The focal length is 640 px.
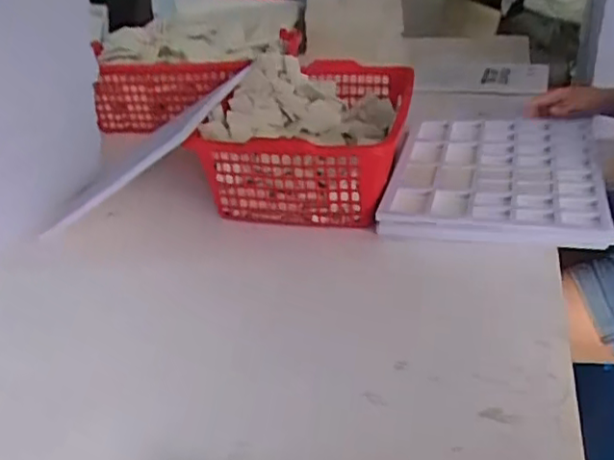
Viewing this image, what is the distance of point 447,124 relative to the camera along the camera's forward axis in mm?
1245

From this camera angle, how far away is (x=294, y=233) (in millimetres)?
1079

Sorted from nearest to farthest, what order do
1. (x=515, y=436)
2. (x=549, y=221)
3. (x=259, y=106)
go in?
1. (x=515, y=436)
2. (x=549, y=221)
3. (x=259, y=106)

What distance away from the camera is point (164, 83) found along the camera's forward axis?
4.635ft

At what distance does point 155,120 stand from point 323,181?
641 mm

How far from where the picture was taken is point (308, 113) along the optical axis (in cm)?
125.7

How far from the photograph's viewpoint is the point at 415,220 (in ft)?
3.177

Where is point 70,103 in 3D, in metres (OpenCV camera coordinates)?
(-0.429, -0.230, 1.155)

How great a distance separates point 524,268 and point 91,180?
817 mm

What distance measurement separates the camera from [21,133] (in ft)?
3.865

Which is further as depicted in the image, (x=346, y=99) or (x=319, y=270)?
(x=346, y=99)

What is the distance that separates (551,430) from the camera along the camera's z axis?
0.661 meters

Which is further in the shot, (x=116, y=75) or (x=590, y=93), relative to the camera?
(x=116, y=75)

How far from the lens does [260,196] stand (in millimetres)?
1046

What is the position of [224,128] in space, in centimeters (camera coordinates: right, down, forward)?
(-13.8, -17.0, 106.8)

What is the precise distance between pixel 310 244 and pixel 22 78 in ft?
1.915

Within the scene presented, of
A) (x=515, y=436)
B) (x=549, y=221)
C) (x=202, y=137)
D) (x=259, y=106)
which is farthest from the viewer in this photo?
(x=259, y=106)

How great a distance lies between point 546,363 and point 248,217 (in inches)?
21.46

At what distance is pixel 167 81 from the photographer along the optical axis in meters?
1.405

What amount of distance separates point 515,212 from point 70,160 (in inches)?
32.01

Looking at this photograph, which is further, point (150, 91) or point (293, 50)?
point (293, 50)

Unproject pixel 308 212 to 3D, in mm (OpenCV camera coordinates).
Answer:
(2, -29, 1049)

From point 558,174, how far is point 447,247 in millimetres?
245
